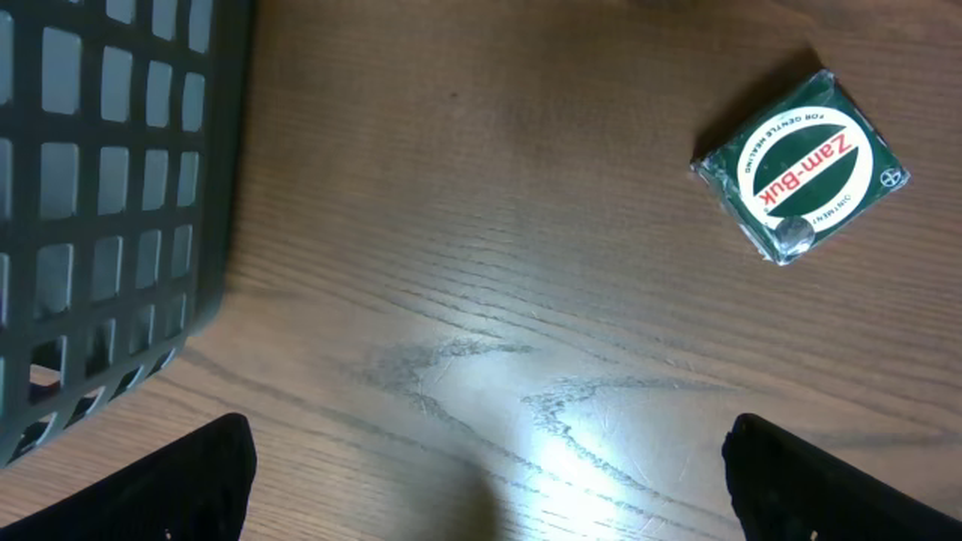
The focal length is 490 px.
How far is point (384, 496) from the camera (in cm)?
31.0
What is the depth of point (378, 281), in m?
0.286
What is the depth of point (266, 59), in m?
0.275
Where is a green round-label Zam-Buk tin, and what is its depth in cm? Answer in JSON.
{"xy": [806, 167], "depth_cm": 21.5}
